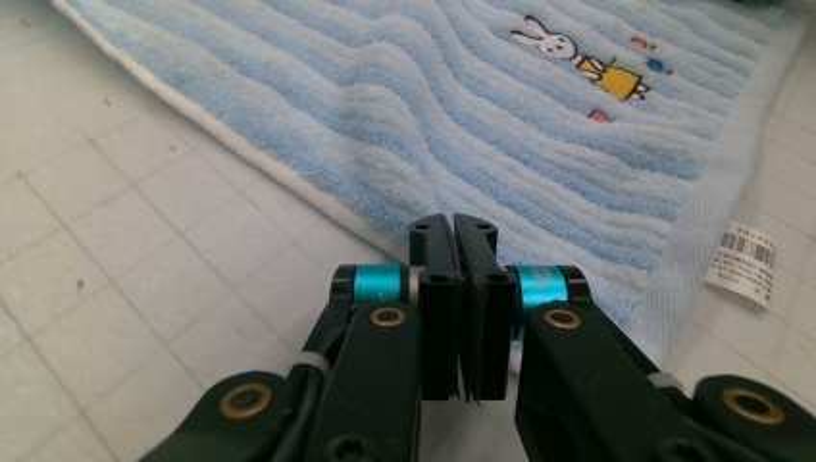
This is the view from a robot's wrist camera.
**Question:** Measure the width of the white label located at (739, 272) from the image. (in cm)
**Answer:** 1.8 centimeters

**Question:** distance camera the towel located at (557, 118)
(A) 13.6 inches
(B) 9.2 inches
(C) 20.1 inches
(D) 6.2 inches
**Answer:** D

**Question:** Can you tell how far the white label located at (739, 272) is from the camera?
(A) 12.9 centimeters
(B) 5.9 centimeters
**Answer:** A

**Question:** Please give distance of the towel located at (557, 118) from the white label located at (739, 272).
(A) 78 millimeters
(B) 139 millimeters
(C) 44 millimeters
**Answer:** A

